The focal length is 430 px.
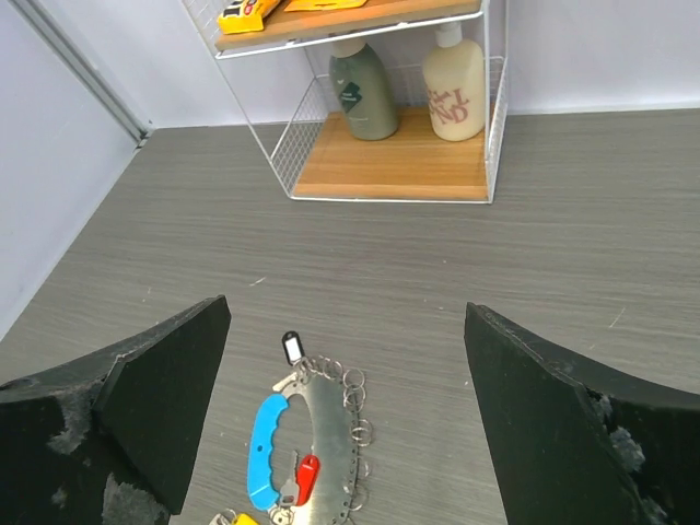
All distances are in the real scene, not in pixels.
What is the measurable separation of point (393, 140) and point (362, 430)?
1.370ft

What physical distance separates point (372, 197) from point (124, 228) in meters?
0.455

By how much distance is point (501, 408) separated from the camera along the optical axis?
114 mm

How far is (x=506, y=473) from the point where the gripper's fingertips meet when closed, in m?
0.069

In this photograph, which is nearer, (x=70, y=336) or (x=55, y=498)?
(x=55, y=498)

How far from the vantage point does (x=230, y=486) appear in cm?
44.9

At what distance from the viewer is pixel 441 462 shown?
404 mm

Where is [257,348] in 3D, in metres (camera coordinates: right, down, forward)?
(-0.117, 0.108, 0.533)

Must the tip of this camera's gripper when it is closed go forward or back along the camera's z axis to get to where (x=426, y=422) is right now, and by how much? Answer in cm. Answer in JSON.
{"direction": "forward", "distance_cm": 27.8}

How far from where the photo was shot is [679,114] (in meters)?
0.541

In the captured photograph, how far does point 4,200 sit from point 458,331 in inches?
31.10

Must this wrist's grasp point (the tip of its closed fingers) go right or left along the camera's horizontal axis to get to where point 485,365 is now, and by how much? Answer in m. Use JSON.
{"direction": "right", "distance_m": 0.043}

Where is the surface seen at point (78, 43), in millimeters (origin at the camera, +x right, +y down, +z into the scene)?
(-509, -408, 789)

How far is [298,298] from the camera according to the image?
0.558 metres

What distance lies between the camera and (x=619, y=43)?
0.527m

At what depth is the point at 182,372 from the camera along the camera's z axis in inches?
4.41

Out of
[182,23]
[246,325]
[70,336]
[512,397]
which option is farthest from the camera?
[182,23]

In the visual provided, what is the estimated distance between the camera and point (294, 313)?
21.50 inches

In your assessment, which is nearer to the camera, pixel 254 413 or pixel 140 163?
pixel 254 413

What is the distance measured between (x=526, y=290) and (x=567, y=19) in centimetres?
34.3

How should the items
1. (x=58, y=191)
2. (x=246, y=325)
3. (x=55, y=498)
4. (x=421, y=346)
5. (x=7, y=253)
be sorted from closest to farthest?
1. (x=55, y=498)
2. (x=421, y=346)
3. (x=246, y=325)
4. (x=7, y=253)
5. (x=58, y=191)

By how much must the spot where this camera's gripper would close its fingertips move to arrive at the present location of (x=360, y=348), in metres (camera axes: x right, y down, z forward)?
(0.013, 0.081, 0.344)

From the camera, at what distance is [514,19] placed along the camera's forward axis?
536 mm

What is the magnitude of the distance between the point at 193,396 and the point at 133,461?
33 millimetres

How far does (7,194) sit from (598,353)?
0.926m

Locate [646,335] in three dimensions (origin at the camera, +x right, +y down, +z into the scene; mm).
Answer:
(287, 71, 412)

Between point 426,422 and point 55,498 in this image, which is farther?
point 426,422
